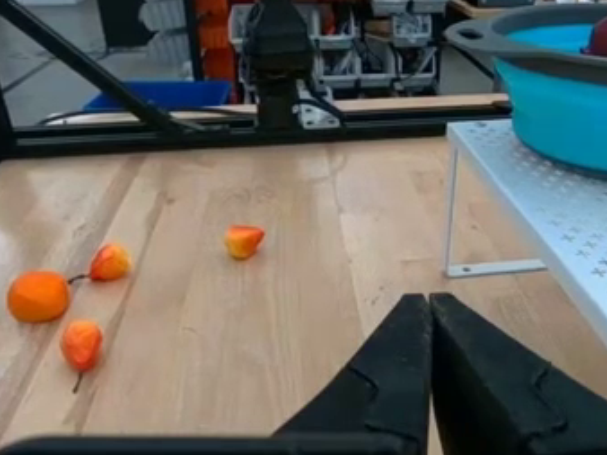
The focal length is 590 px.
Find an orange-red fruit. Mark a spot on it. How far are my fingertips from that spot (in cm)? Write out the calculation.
Where the fingertips would meet: pixel (424, 318), depth ≈ 10.9 cm
Orange-red fruit: pixel (35, 297), depth ≈ 45.2 cm
Ahead = object depth - fingertip depth = 45.2 - 10.9 = 34.3 cm
Right of the fingertips ≈ -27.0 cm
Down from the fingertips ≈ 4.3 cm
Distance = √(ahead² + right² + down²) = √(34.3² + (-27.0)² + 4.3²) = 43.9 cm
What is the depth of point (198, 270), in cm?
52.6
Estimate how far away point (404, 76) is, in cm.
247.6
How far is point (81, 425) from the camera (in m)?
0.367
